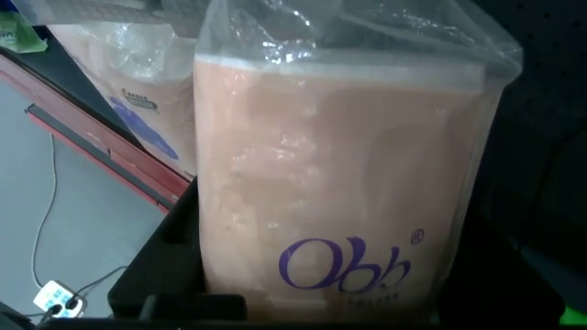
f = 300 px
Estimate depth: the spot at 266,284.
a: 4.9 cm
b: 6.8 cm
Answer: b: 6.8 cm
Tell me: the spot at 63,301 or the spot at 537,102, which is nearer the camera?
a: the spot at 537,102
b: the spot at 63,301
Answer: a: the spot at 537,102
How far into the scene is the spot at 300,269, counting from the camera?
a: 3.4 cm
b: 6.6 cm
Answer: b: 6.6 cm
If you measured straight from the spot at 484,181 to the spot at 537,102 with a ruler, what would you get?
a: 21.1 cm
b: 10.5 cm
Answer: b: 10.5 cm
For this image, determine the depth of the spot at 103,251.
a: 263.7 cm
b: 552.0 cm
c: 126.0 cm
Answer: c: 126.0 cm
